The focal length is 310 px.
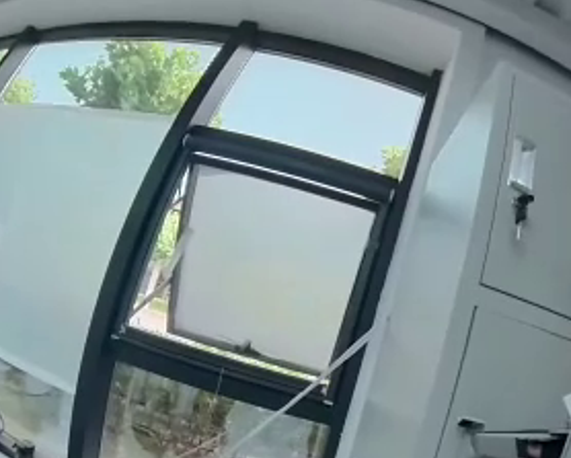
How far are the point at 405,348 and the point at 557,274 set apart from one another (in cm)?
29.2

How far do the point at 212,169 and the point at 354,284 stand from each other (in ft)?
2.566

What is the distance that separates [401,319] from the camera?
60.0cm

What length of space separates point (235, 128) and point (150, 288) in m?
0.771

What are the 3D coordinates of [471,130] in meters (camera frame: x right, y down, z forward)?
(0.340, -0.212, 0.542)

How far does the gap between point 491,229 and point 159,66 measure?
1.816 metres

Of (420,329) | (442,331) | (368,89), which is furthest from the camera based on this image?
(368,89)

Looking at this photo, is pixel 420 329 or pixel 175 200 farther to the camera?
pixel 175 200

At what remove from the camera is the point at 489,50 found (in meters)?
1.127

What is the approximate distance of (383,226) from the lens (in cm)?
111.7

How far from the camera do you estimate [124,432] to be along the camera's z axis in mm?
1130

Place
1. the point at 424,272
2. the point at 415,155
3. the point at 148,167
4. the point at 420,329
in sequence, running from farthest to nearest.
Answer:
the point at 148,167 > the point at 415,155 > the point at 424,272 > the point at 420,329

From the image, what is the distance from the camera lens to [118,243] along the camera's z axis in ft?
3.914

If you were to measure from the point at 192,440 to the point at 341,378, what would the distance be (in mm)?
695

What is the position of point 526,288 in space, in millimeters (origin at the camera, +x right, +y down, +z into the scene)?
(330, 66, 340)

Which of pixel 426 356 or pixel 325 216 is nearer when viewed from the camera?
pixel 426 356

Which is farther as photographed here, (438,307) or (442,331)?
(438,307)

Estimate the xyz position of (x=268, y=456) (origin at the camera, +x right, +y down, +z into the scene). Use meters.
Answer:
(-0.120, 0.868, 1.022)

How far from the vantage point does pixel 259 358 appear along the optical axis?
3.960 ft

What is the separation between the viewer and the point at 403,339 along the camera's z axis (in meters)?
0.524

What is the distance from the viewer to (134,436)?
1124mm

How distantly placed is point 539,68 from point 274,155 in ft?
3.974

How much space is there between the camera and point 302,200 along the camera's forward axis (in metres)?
1.326
